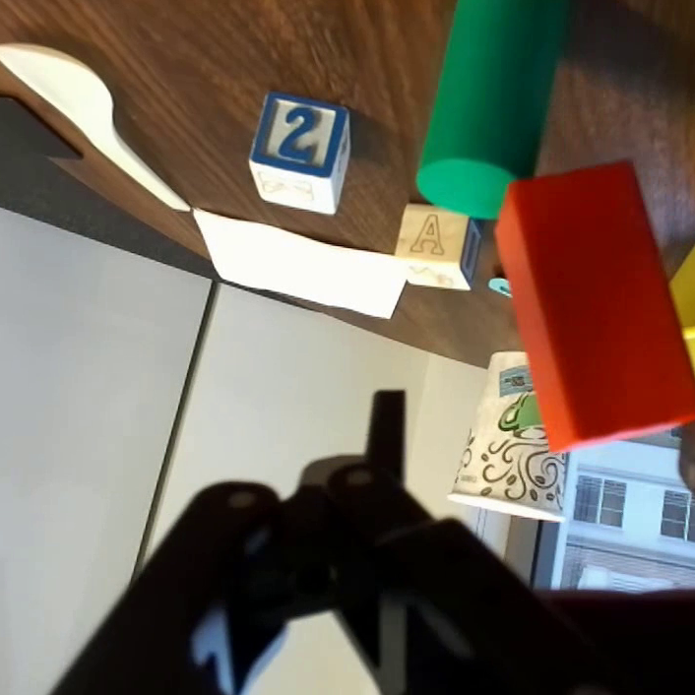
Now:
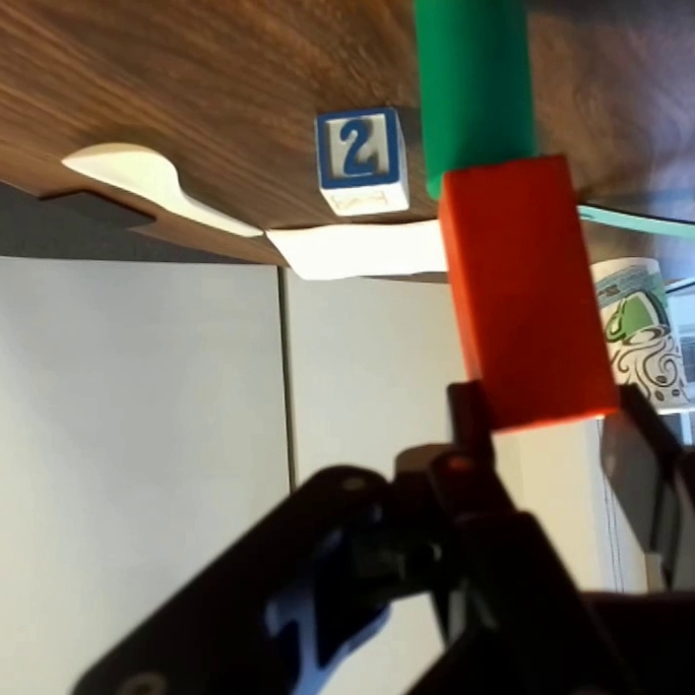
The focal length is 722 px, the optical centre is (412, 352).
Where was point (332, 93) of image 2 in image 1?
[289, 71]
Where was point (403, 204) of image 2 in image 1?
[329, 207]
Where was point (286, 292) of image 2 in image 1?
[213, 310]
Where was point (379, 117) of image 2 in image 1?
[330, 113]
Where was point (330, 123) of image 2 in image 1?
[280, 102]
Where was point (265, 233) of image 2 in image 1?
[192, 211]
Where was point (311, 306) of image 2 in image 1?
[233, 331]
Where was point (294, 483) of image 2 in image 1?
[159, 507]
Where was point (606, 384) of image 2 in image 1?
moved
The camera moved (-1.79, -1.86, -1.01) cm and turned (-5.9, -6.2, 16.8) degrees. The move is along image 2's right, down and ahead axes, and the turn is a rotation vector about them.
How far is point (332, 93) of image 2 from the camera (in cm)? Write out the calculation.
Match in image 1: (289, 71)
Lens distortion: small
With the camera's turn undone = (289, 71) rotated by (5.9, 6.2, -16.8) degrees = (275, 27)
Shift in y = 27 - 93 = -66 px
Pixels from centre = 27 - 352 = -325 px
Depth = (focal length × move down - pixels from centre × move ahead) / shift = (722 × (-1.86) - (-325) × (-1.01)) / (-66) = (-1342.92 - 328.25) / (-66) = -1671.17 / (-66) = 25.3 cm
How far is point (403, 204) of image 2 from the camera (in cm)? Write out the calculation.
Match in image 1: (329, 207)
Lens distortion: small
With the camera's turn undone = (329, 207) rotated by (5.9, 6.2, -16.8) degrees = (356, 150)
Shift in y = 150 - 204 = -54 px
Pixels from centre = 150 - 352 = -202 px
Depth = (focal length × move down - pixels from centre × move ahead) / shift = (722 × (-1.86) - (-202) × (-1.01)) / (-54) = (-1342.92 - 204.02) / (-54) = -1546.94 / (-54) = 28.6 cm
